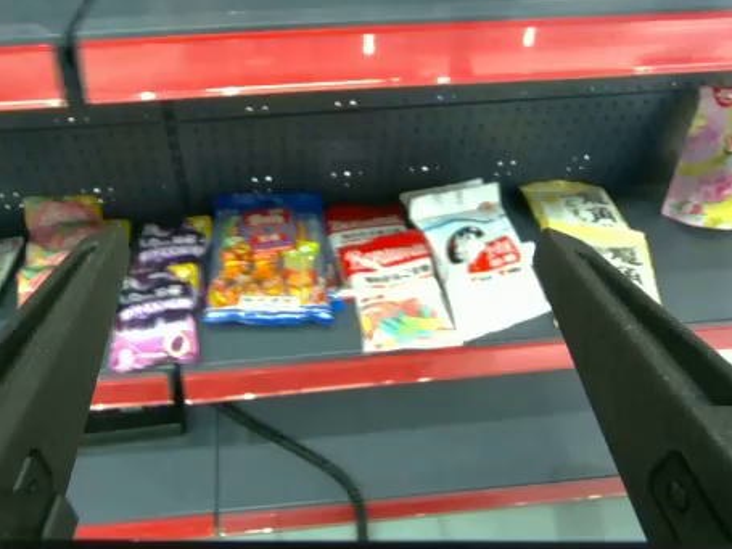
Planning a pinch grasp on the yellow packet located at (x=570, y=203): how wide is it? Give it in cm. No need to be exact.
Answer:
The yellow packet located at (x=570, y=203): about 13cm.
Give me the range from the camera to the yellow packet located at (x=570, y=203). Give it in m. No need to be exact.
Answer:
Approximately 0.83m.
